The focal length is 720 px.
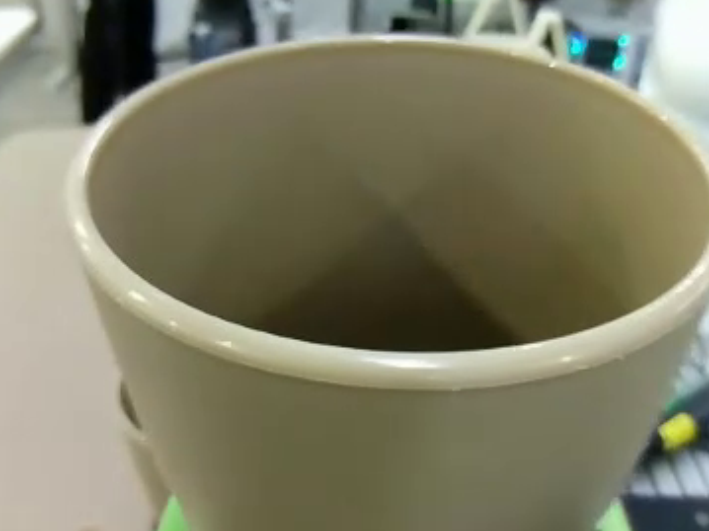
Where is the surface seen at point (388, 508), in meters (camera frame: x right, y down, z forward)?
(0.003, 0.024, 0.069)

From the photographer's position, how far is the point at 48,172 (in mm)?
771

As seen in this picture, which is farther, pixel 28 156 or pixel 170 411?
pixel 28 156

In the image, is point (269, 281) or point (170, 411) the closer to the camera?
point (170, 411)

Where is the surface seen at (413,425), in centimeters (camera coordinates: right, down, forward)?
(0.5, 1.4, 6.1)

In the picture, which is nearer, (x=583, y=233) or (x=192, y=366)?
(x=192, y=366)

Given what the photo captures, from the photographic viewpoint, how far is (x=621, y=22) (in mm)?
2688

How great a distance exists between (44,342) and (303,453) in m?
0.553

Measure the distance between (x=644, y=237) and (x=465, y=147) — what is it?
1.40 inches

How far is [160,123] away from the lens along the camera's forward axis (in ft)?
0.324

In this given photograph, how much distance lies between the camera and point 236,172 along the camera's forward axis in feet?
0.375

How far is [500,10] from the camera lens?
1953 mm

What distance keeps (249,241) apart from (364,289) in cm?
2.6

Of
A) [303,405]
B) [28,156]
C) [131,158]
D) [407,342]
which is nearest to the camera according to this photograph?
[303,405]

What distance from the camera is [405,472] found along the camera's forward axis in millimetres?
65

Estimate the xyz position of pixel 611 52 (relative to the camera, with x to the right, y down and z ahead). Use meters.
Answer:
(1.051, -0.865, 2.740)

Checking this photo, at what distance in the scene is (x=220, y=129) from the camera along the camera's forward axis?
0.109 m

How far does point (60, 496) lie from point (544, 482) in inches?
17.58

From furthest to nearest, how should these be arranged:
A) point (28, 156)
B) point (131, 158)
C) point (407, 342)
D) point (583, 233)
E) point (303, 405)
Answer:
point (28, 156)
point (407, 342)
point (583, 233)
point (131, 158)
point (303, 405)

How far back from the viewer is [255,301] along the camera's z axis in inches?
5.08

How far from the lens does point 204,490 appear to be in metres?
0.079

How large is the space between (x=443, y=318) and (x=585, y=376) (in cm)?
7.7

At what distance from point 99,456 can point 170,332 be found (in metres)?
0.457
